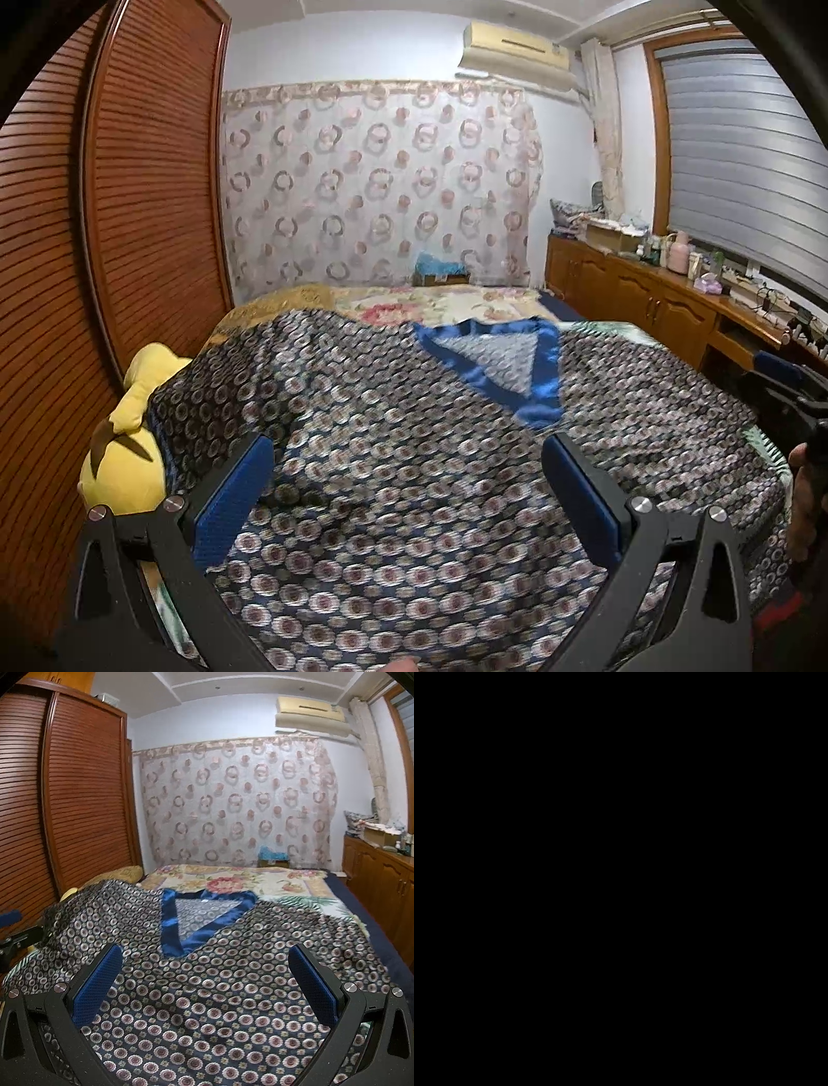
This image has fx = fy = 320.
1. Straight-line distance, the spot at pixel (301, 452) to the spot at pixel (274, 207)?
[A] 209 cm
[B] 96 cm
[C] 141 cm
A
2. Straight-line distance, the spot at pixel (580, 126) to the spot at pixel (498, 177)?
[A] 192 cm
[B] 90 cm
B
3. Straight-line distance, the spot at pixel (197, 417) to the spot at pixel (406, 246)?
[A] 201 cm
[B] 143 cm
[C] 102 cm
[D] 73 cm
A
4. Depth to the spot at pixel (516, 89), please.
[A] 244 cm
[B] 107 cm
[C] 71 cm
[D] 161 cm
D
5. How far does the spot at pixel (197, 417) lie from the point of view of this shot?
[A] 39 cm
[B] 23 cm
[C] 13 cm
B
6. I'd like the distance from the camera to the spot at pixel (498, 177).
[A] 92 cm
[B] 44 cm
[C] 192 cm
C
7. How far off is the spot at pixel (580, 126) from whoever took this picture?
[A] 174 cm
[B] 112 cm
A
